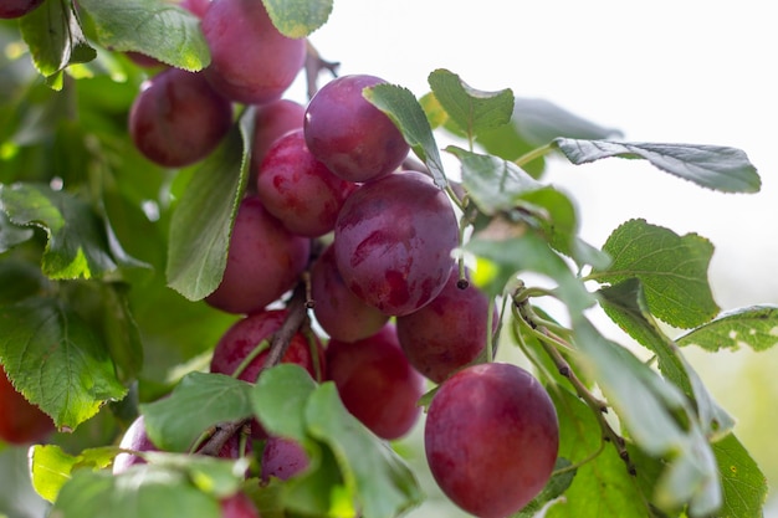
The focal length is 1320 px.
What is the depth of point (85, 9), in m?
0.474
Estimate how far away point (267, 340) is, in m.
0.490
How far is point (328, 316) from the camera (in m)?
0.505
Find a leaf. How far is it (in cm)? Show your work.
Position in the image: (674, 160)
Edges: (554, 140), (758, 175)
Apparent size = √((758 − 554)² + (175 − 140)²) = 207 px
True size ≈ 6.8 cm
Distance = focal length × true size ÷ apparent size = 1320 × 6.8 ÷ 207 = 43.4 cm
